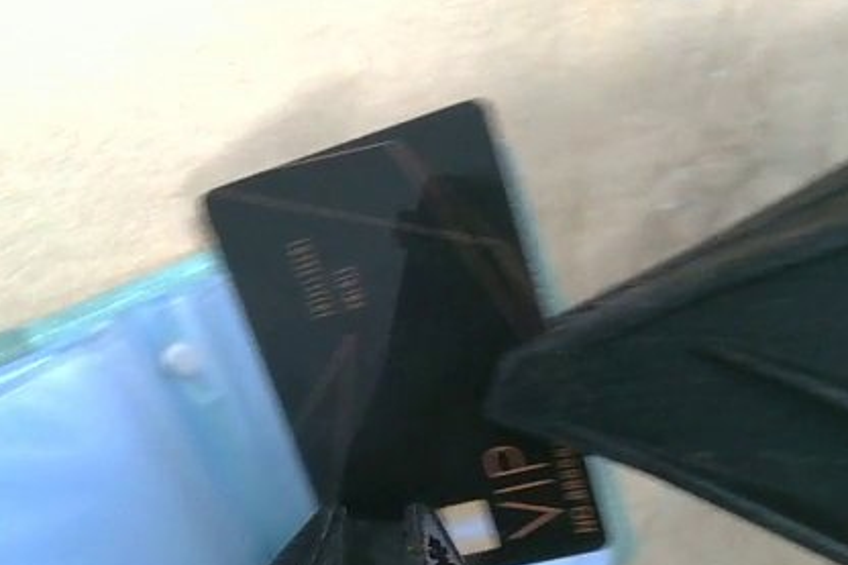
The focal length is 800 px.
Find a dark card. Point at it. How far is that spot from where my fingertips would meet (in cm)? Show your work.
Where the fingertips would meet: at (373, 524), depth: about 14.8 cm
Dark card: at (374, 255), depth: about 14.4 cm
Forward = object depth - fingertip depth = 14.4 - 14.8 = -0.4 cm
Right of the fingertips: about 0.0 cm
Down from the fingertips: about -4.9 cm
Distance = sqrt(forward^2 + right^2 + down^2) = sqrt((-0.4)^2 + 0.0^2 + (-4.9)^2) = 4.9 cm
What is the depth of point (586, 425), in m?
0.133
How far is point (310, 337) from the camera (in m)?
0.149
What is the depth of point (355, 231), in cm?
14.3
